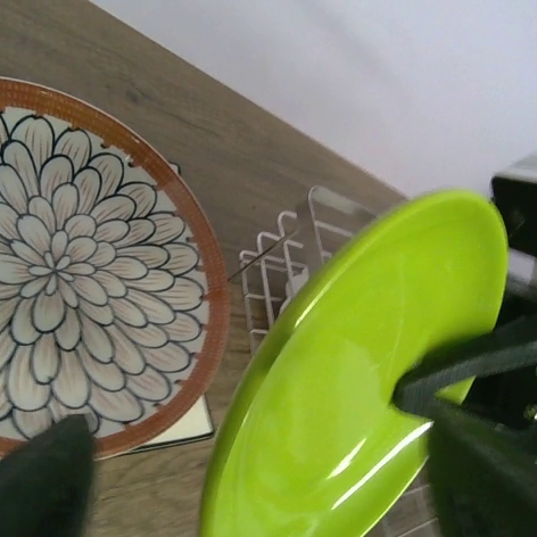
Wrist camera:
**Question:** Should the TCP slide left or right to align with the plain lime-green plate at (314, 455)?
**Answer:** right

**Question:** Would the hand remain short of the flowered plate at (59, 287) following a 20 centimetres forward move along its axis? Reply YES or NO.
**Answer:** NO

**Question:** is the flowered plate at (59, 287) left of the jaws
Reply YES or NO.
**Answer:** YES

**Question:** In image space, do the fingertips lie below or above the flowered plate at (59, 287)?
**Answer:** below

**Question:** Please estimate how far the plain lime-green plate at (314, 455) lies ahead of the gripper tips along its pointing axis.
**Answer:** about 1.9 inches

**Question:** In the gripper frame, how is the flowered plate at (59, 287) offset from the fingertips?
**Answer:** 4.3 inches left, 1.4 inches down, 5.8 inches forward

